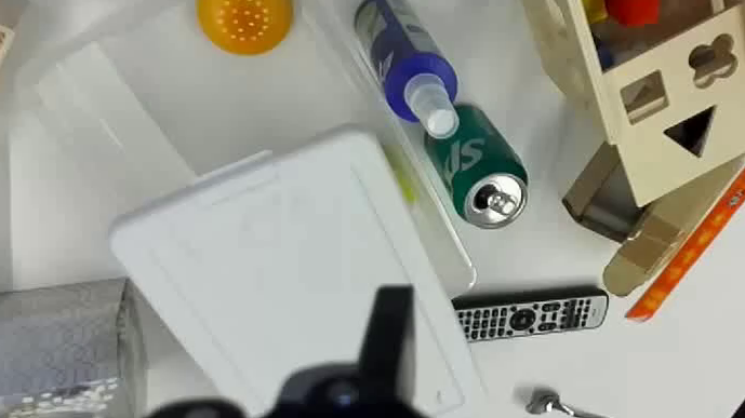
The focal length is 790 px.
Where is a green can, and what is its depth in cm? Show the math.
Pixel: (474, 156)
Edges: (445, 185), (511, 148)
Size in pixels = √((511 - 445)² + (185 - 148)²) = 76 px
True size ≈ 6.1 cm
Depth = focal length × true size / size in pixels = 790 × 6.1 / 76 = 63.4 cm
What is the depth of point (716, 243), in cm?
91.0
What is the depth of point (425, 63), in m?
0.531
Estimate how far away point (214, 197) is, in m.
0.555
